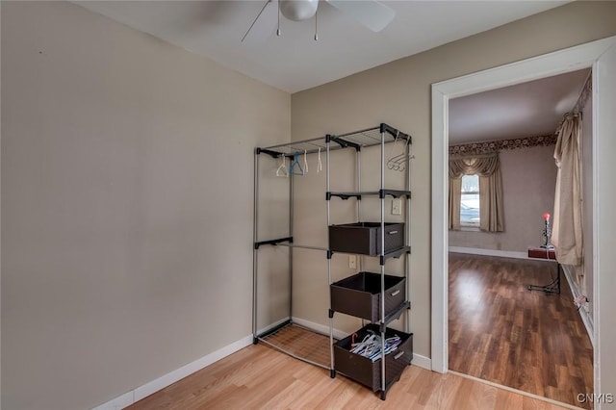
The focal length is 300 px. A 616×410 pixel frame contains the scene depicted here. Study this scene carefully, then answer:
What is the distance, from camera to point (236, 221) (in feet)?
8.13

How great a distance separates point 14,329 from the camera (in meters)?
1.44

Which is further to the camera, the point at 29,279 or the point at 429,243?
the point at 429,243

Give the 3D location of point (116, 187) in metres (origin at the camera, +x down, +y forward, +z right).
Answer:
(-0.11, 1.78, -1.15)

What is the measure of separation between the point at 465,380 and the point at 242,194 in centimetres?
213

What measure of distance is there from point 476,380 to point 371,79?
2.35m

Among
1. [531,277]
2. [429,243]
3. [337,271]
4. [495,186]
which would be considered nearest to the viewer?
[429,243]

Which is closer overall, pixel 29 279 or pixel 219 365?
pixel 29 279

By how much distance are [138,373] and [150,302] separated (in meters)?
0.43

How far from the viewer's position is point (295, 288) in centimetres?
297

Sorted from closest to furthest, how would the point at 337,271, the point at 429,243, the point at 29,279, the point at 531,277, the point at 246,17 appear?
the point at 29,279 → the point at 246,17 → the point at 429,243 → the point at 337,271 → the point at 531,277

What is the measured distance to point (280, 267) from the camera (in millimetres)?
2904

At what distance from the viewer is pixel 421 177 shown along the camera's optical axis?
2.19m

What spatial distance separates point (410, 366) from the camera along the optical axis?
220cm

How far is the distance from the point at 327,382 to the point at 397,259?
1.01 m

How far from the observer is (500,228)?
6.19 meters

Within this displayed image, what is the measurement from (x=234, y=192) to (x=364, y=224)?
111 centimetres

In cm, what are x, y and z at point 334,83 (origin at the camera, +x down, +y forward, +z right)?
(-110, 267, 24)

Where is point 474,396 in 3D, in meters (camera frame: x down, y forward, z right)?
(1.19, 1.85, 1.04)

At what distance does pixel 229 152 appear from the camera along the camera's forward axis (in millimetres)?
2418

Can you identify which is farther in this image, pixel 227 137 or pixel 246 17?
pixel 227 137

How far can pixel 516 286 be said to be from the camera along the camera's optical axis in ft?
13.8

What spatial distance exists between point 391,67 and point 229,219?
1774 mm
